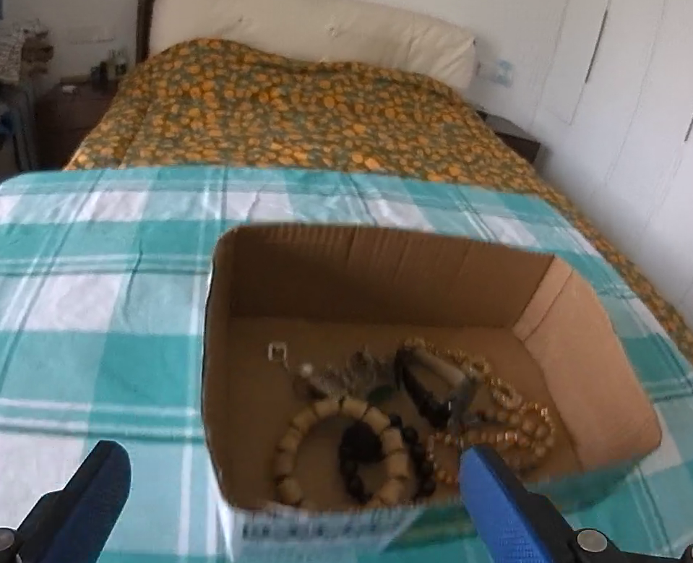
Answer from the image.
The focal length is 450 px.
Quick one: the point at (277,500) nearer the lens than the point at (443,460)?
yep
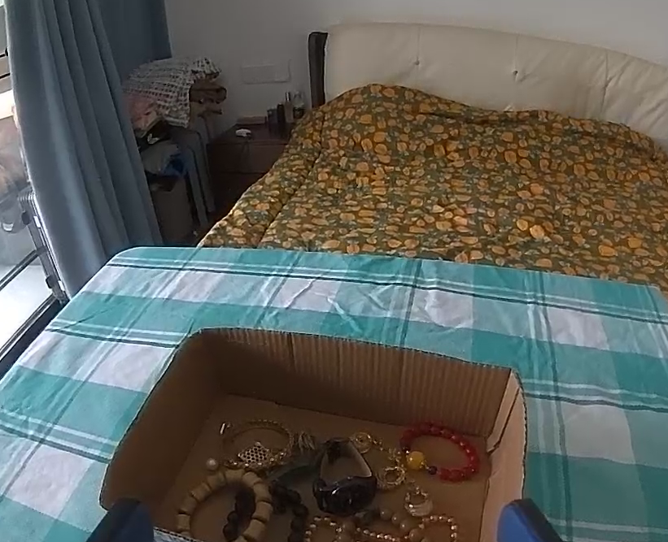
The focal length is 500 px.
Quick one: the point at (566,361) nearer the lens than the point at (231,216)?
yep
